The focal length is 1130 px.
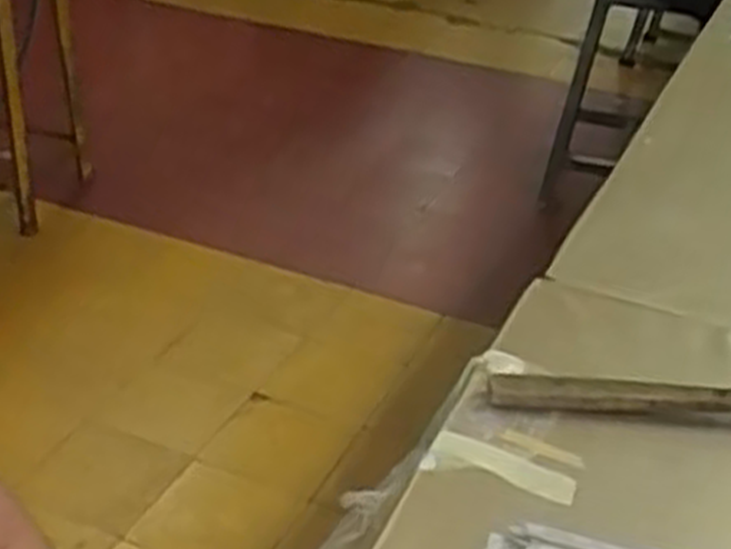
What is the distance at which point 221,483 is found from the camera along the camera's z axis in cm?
169.1

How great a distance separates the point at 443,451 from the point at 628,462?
0.111 meters

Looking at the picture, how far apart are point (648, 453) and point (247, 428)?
117.5cm

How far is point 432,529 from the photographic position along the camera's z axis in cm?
59.6

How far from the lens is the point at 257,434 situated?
1.769m

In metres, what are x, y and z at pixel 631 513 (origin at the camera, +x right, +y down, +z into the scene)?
(0.148, 0.134, 0.631)

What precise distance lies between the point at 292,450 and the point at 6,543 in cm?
138.9

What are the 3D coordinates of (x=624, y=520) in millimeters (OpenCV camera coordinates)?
(143, 137, 629)

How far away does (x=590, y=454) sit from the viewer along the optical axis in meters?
0.654

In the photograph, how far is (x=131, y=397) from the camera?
1.834 m

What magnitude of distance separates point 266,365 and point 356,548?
1.225 metres

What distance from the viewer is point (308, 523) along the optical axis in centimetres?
161.4

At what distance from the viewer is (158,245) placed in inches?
84.34

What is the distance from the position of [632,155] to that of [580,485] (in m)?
0.476

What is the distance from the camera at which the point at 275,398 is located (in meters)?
1.814

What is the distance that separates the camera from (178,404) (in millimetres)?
1816

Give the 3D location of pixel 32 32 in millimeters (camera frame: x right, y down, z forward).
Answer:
(-696, -504, 2345)
